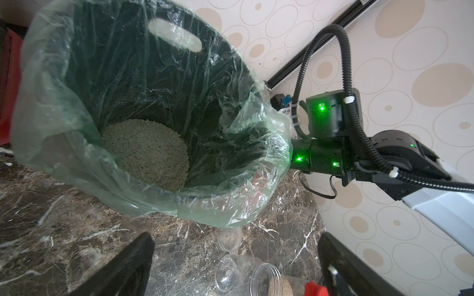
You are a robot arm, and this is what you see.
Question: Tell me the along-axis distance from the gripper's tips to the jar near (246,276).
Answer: 15.6 cm

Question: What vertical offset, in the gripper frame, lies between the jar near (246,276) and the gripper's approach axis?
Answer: Down by 33.8 cm

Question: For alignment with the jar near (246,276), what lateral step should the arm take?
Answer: Right by 2.6 cm

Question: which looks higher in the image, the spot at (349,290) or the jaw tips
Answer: The jaw tips

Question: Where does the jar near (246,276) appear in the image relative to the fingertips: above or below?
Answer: Below

